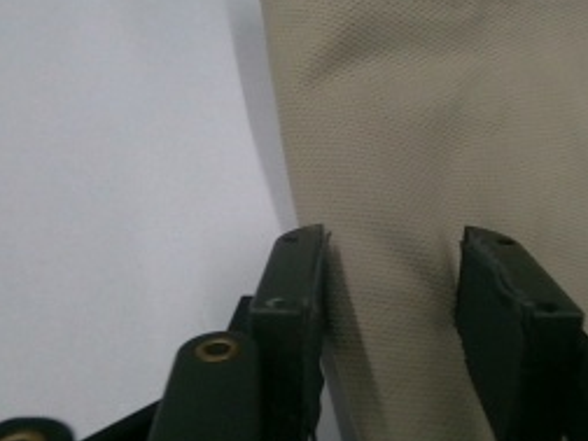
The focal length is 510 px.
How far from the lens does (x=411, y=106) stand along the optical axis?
0.105 meters

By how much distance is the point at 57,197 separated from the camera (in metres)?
0.121

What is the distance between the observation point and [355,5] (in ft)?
0.340

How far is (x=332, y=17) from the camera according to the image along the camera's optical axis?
10.3cm

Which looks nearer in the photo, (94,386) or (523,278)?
(523,278)

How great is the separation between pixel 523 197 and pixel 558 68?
4.5cm

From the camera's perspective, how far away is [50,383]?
0.342 feet

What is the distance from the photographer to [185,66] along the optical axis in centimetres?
13.8

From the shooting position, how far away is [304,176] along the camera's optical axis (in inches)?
3.84

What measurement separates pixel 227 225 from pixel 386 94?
46mm

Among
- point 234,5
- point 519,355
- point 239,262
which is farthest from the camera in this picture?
point 234,5

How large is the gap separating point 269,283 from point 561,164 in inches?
2.91

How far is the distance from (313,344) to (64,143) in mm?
86

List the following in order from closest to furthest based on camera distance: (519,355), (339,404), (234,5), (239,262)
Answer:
(519,355) → (339,404) → (239,262) → (234,5)

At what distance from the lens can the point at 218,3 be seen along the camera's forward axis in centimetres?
14.8

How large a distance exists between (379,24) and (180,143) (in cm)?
5.5

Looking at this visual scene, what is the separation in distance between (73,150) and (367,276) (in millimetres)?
79

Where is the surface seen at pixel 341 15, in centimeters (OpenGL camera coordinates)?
(1.0, 4.2, -10.3)

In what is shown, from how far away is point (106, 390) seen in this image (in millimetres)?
104

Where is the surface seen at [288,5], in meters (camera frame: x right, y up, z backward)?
(-0.001, 0.044, -0.106)

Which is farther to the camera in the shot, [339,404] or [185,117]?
[185,117]

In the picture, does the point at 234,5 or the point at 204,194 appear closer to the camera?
the point at 204,194

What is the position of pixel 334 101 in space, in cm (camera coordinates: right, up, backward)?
(0.8, 2.4, -10.1)
